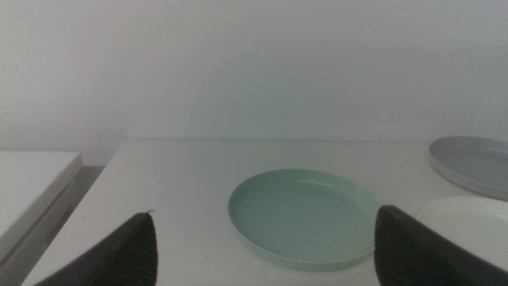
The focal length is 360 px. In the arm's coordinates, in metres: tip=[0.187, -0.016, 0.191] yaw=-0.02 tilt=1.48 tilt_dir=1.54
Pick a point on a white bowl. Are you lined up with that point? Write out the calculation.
White bowl: at (468, 226)
Going straight down, the gripper lands: below the image
Error right in the image: about 0.264 m
Error up in the image: about 0.246 m
Image right, in the arm's axes = (cos(yaw), sin(yaw)) = (cos(-0.02), sin(-0.02)) = (1.000, -0.020)
Image up, in the arm's axes = (-sin(yaw), cos(yaw)) = (0.020, 1.000)
Move = error right * image right + error up * image up = 0.264 * (1.000, -0.020) + 0.246 * (0.020, 1.000) = (0.269, 0.241) m
New position = tip + move = (0.187, -0.016) + (0.269, 0.241) = (0.456, 0.225) m
Length of the move = sqrt(0.269^2 + 0.241^2) = 0.361 m
Lined up (within 0.02 m)? 0.361 >= 0.02, so no
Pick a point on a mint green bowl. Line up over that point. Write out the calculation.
Mint green bowl: at (305, 214)
Going straight down, the gripper lands: below the image
Error right in the image: about 0.073 m
Error up in the image: about 0.266 m
Image right, in the arm's axes = (cos(yaw), sin(yaw)) = (cos(-0.02), sin(-0.02)) = (1.000, -0.020)
Image up, in the arm's axes = (-sin(yaw), cos(yaw)) = (0.020, 1.000)
Move = error right * image right + error up * image up = 0.073 * (1.000, -0.020) + 0.266 * (0.020, 1.000) = (0.078, 0.265) m
New position = tip + move = (0.187, -0.016) + (0.078, 0.265) = (0.265, 0.249) m
Length of the move = sqrt(0.078^2 + 0.265^2) = 0.276 m
Lined up already (within 0.02 m)? 0.276 >= 0.02, so no
